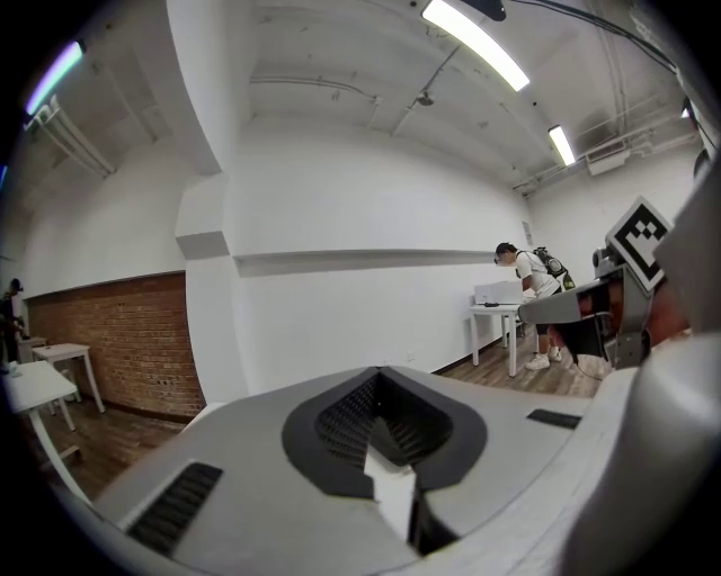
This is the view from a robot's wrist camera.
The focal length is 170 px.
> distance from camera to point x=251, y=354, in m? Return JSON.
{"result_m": 1.06}
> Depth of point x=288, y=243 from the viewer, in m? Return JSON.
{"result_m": 1.09}
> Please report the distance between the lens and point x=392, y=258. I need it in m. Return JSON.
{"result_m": 1.54}
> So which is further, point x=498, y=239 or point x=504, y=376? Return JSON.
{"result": "point x=498, y=239"}
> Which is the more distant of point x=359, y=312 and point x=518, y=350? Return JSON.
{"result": "point x=518, y=350"}
